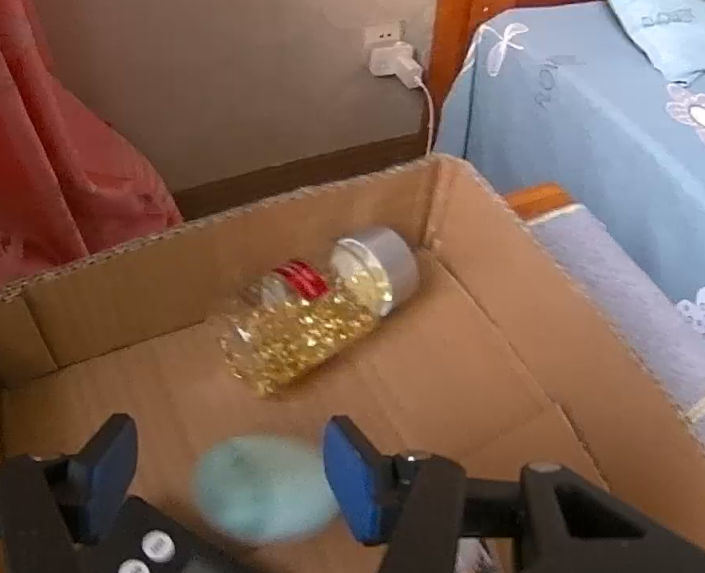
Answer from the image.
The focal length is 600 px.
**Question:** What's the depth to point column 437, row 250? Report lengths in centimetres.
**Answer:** 32.7

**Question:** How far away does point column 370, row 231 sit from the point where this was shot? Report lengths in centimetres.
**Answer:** 27.7

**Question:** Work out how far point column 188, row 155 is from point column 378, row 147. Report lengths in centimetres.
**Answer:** 41.0

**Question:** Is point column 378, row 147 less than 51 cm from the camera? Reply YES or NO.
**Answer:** NO

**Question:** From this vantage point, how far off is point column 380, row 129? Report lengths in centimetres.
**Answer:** 121.8

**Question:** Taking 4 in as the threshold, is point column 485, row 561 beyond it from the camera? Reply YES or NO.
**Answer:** YES

